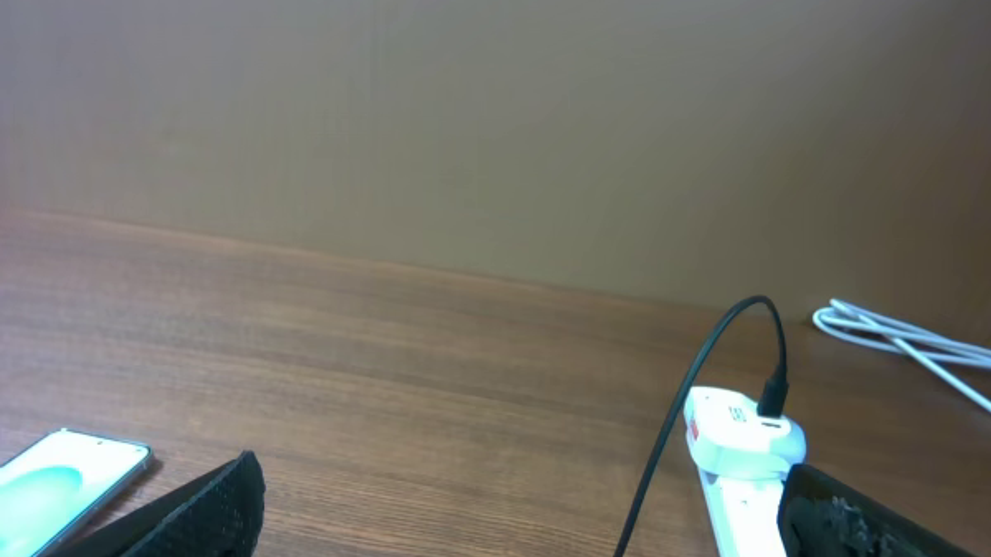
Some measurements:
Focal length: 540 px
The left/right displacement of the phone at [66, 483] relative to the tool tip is 25.2 cm to the left.
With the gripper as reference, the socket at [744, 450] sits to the right.
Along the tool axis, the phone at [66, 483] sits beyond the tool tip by 14.8 cm.
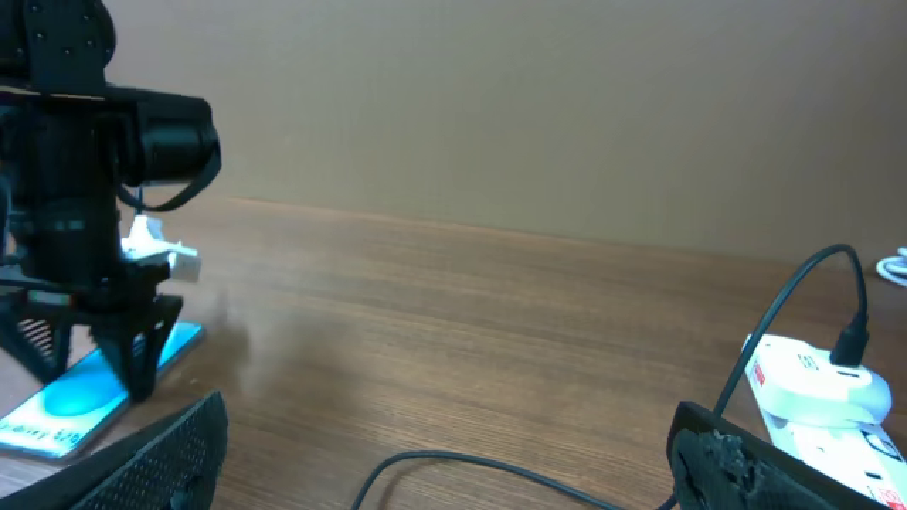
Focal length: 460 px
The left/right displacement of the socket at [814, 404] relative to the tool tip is 22.7 cm to the right.
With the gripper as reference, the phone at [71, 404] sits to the left.
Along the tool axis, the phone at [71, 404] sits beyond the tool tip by 17.8 cm.
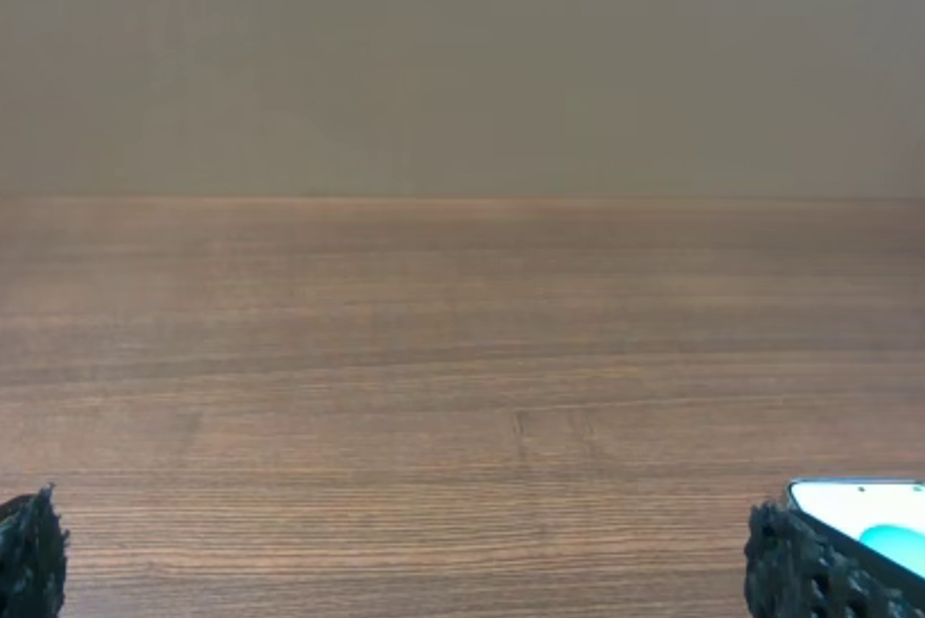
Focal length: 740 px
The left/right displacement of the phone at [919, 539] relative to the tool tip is 21.0 cm to the right.
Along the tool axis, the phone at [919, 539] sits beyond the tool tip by 15.7 cm.
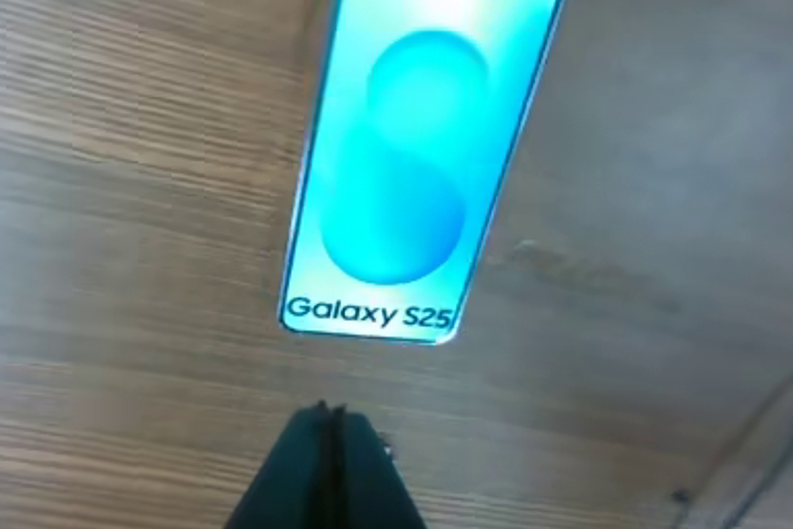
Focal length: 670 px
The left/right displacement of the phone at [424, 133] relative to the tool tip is 2.9 cm to the right.
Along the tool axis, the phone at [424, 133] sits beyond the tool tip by 13.9 cm.
